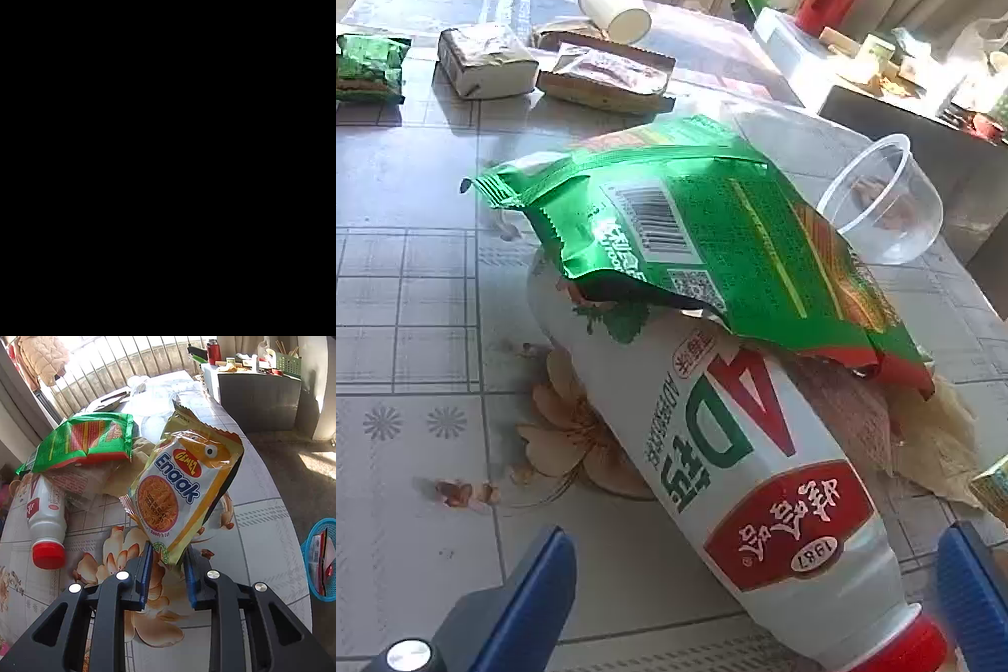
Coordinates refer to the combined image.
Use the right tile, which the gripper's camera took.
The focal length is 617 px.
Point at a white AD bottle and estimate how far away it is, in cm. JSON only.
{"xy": [756, 474], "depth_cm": 17.3}
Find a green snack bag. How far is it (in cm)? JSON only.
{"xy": [726, 234], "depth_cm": 21.2}
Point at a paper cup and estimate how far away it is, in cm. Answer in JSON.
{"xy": [616, 6], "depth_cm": 56.7}
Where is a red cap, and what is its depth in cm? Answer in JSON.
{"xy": [886, 669], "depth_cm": 16.7}
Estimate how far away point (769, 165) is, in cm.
25.3
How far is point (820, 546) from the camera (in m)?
0.170
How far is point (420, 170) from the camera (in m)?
0.278
